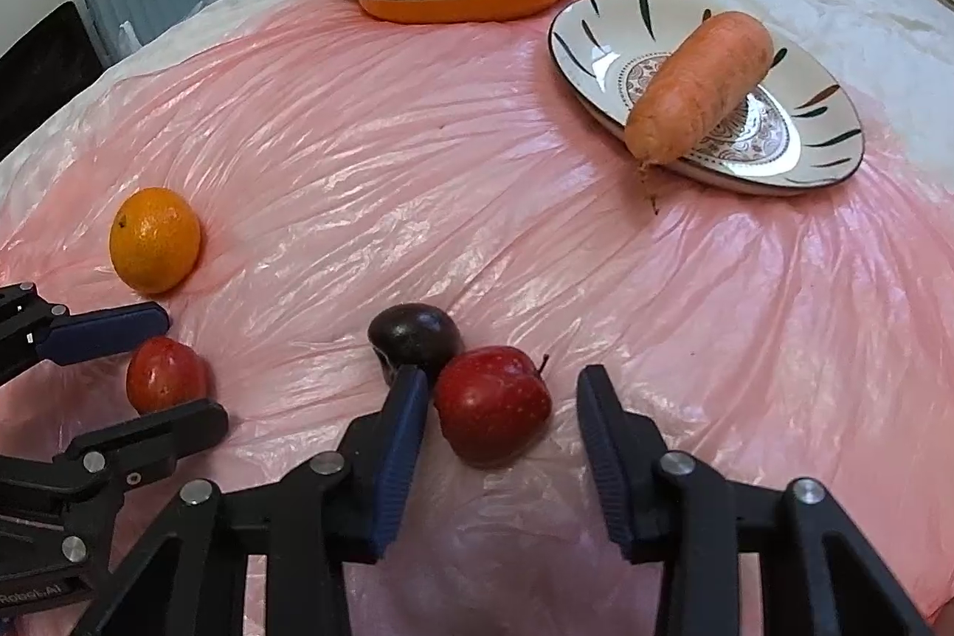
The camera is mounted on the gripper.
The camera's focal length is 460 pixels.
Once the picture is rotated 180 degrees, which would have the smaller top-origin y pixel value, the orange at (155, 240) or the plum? the plum
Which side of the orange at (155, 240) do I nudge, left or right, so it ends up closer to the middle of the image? left
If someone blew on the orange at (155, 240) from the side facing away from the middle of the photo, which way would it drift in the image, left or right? right
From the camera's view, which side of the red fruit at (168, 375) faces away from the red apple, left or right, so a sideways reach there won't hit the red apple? left
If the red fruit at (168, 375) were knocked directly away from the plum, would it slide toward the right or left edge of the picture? left
